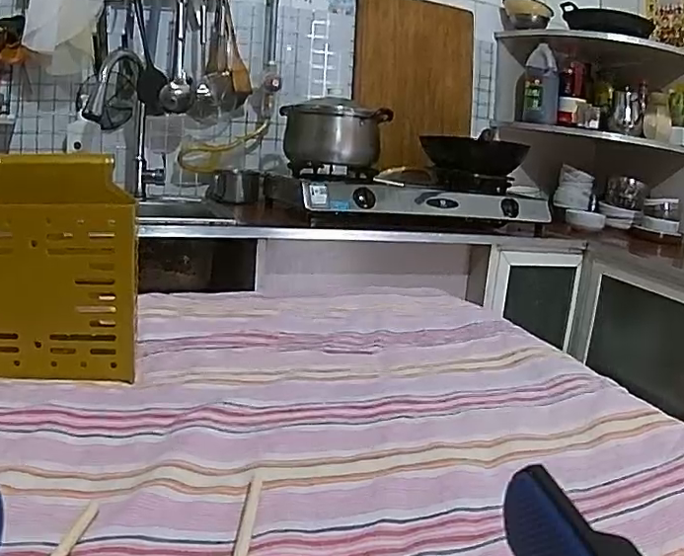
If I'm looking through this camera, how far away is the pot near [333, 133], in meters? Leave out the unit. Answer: 1.432
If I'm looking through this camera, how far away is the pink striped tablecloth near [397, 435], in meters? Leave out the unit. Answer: 0.369
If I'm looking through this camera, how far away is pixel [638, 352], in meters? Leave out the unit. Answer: 1.439
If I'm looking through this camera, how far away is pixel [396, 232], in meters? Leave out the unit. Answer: 1.335
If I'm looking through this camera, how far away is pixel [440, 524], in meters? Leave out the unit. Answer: 0.281
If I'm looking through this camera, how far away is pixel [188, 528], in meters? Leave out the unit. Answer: 0.259
